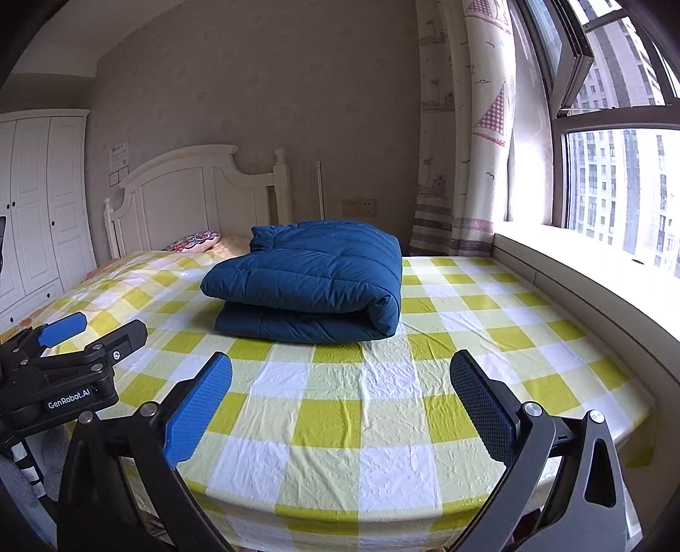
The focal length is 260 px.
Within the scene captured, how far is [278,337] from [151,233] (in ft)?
5.512

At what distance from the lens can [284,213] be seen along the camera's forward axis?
4.307 feet

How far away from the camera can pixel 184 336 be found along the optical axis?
34.6 centimetres

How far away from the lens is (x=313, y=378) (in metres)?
0.267

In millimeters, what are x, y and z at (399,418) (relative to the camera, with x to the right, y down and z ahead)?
(51, 122, 207)

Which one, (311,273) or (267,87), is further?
(267,87)

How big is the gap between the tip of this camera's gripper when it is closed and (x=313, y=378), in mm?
155

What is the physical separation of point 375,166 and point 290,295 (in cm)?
114.0

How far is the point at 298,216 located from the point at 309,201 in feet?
0.328

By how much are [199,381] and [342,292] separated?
0.713 ft

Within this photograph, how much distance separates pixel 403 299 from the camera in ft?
1.433

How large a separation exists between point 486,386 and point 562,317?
39.7cm

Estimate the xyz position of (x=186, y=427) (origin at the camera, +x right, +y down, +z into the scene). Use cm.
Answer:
(-5.1, 4.7, 6.5)

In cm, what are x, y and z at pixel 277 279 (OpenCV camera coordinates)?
(-7.5, -0.3, 30.1)

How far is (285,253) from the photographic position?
330 mm

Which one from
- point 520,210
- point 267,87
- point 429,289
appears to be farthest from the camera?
point 267,87

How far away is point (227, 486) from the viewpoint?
0.463 ft

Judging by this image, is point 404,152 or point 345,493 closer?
point 345,493

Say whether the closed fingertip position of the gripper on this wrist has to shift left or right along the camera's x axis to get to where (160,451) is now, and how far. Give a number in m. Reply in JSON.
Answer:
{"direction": "left", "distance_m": 0.050}

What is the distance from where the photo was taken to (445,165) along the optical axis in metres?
0.908

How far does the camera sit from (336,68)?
1.049 m

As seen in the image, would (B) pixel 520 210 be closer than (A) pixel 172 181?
Yes

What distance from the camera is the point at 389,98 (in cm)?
109.2

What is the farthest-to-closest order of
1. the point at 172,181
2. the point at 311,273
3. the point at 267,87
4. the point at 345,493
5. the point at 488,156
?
1. the point at 172,181
2. the point at 267,87
3. the point at 488,156
4. the point at 311,273
5. the point at 345,493

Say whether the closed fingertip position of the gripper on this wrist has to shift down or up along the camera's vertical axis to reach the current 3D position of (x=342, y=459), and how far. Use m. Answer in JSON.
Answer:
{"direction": "down", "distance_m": 0.103}

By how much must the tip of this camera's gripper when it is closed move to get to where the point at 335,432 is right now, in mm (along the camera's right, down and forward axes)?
(-7, 92, 70)

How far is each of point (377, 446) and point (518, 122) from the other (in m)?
1.051
